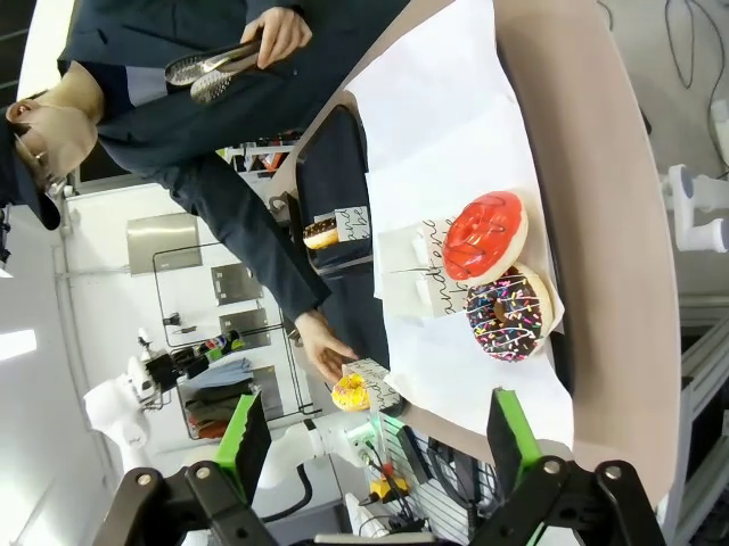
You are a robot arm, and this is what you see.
The spot at column 385, row 395 has a depth from the camera of 64 centimetres.
For the spot at column 592, row 76 versus the spot at column 373, row 516, closer to the camera is the spot at column 592, row 76.
Relative to the camera, the spot at column 371, row 127 sits at a depth of 54 centimetres.
